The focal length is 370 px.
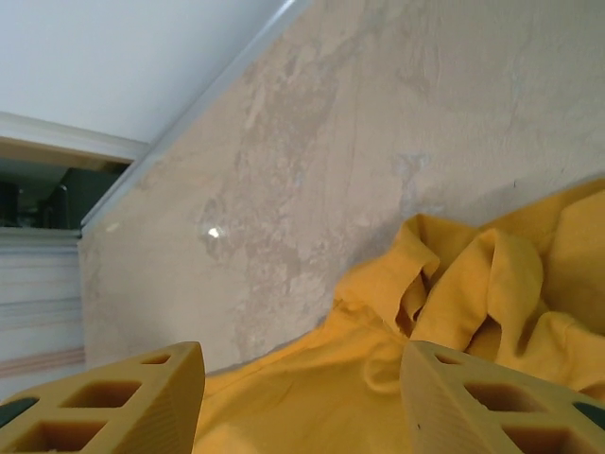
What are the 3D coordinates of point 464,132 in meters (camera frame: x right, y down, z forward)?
(0.110, -0.061, 0.248)

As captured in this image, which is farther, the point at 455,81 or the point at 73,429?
the point at 455,81

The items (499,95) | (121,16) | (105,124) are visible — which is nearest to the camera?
(499,95)

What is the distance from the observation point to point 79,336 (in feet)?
2.547

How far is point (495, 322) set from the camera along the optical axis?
21.1cm

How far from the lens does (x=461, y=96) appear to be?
0.250 meters

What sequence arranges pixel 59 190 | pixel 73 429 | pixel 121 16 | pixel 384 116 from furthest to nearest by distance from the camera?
1. pixel 59 190
2. pixel 121 16
3. pixel 384 116
4. pixel 73 429

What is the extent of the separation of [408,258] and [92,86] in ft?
1.687

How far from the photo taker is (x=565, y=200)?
0.671 feet

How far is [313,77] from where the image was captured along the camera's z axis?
0.345 m

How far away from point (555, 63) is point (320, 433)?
1.014ft

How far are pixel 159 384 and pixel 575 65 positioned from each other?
0.257 m

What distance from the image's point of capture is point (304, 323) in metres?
0.336

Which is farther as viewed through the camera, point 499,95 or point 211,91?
point 211,91

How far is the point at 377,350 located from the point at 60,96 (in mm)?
553

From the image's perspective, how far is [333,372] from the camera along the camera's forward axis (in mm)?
303

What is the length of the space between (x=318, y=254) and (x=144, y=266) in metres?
0.346

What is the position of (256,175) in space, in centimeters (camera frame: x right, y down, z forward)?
(-4.6, -5.2, 39.3)

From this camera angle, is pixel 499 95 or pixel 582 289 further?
pixel 499 95

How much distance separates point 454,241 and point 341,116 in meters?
0.145

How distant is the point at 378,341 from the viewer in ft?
0.880

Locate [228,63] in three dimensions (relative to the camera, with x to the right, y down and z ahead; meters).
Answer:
(-0.087, -0.194, 0.448)

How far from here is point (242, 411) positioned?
36.7 centimetres
